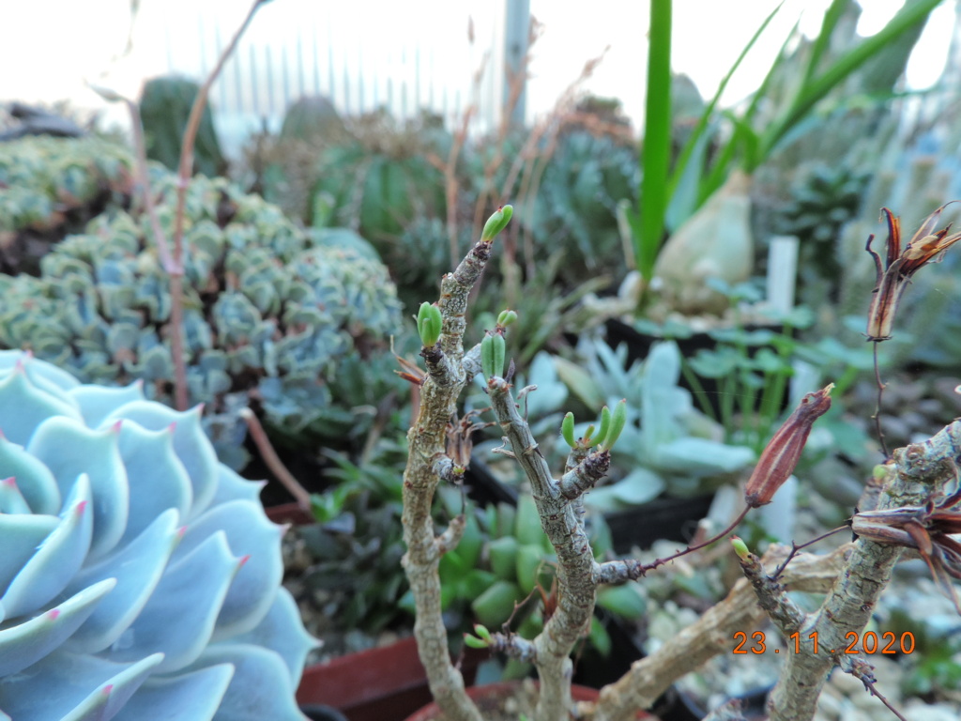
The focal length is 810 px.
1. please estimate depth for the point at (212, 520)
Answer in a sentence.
The range from the camera to the point at (212, 520) is 21.4 cm.
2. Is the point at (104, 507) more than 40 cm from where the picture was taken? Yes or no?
no
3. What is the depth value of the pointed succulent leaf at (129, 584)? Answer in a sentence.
From the lens, the pointed succulent leaf at (129, 584) is about 17.8 cm away.
